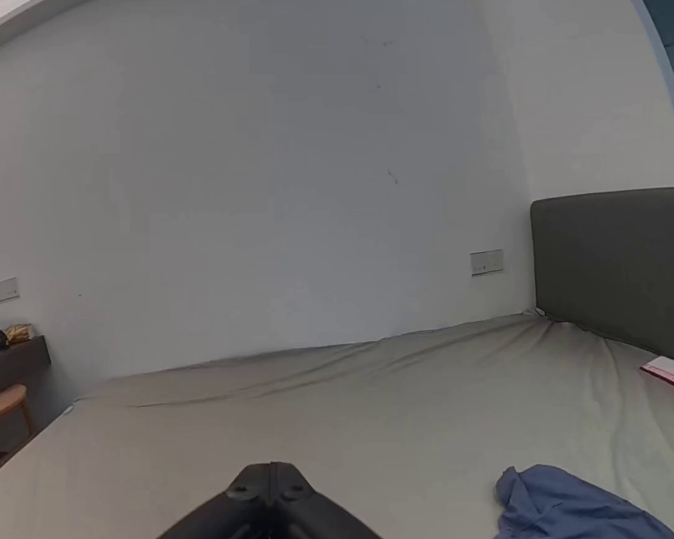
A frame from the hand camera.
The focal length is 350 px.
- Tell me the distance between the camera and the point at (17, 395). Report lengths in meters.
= 0.82
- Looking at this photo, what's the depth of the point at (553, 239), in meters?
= 1.34
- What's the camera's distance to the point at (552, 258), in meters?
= 1.36
